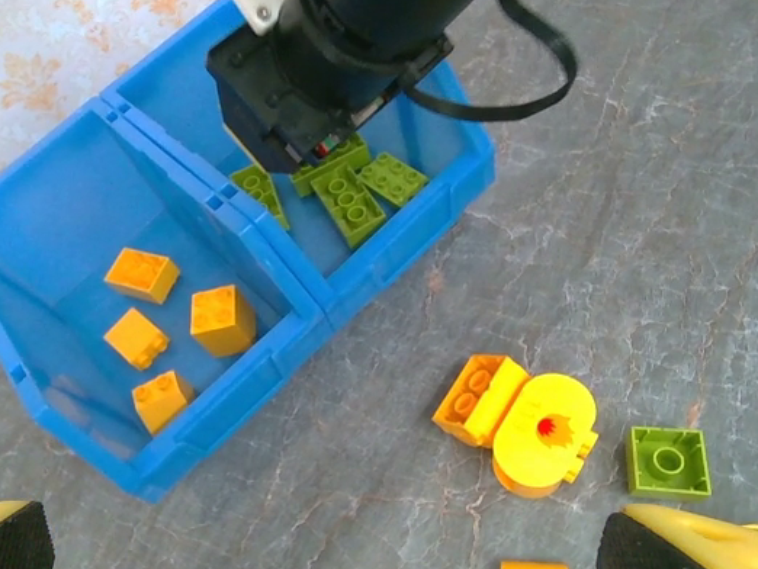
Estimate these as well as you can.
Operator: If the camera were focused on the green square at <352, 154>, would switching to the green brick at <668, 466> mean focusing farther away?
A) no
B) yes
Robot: A) no
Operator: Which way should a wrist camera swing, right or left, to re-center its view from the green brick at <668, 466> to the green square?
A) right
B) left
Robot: B) left
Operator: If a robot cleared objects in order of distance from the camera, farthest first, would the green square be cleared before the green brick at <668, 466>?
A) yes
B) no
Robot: A) yes
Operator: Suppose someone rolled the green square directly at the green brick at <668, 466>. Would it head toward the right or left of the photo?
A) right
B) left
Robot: A) right
